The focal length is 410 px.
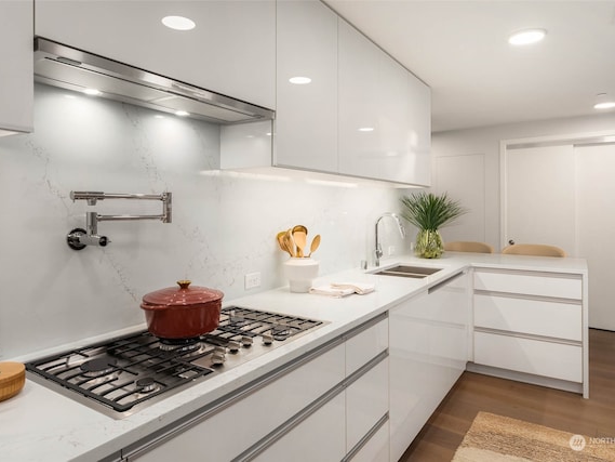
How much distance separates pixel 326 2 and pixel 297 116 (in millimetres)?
683

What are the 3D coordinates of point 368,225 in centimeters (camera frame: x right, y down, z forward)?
(49, -4, 332)

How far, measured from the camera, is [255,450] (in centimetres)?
120

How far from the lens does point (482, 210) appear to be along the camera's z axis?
5.32 meters

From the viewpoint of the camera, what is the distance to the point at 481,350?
3471 millimetres

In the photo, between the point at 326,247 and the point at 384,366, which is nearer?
the point at 384,366

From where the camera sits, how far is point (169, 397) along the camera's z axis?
1.00 metres

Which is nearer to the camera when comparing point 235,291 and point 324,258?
point 235,291

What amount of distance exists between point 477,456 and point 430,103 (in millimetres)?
2876

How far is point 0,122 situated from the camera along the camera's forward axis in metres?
0.93

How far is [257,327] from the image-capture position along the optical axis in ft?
5.25

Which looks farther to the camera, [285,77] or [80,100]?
[285,77]

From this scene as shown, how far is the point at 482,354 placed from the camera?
11.4 ft

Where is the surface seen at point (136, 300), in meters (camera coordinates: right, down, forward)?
(-0.66, 0.27, 1.59)

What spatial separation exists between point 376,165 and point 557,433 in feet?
6.63

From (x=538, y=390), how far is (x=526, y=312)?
615 millimetres

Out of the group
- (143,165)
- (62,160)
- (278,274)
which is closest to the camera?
(62,160)

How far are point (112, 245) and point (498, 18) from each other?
2268 mm

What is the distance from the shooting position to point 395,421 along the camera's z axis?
208cm

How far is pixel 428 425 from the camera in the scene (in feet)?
8.79

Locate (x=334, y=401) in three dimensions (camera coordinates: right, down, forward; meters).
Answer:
(0.10, 0.65, 1.57)

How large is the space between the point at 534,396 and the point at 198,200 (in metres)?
2.90

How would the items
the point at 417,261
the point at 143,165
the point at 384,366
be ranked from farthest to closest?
the point at 417,261, the point at 384,366, the point at 143,165
